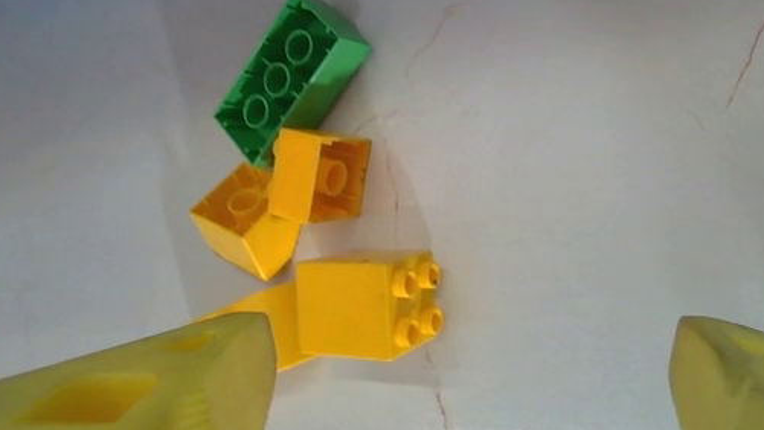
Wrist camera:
how far ahead along the gripper direction is the loose green brick @ x=292, y=73
=> 5.7 inches.
Should the hand be moved left or right to match up with the loose orange bricks @ x=363, y=305?
=> Left.
What depth would a depth sensor at the camera report for the loose orange bricks @ x=363, y=305?
=> 7.7 inches.
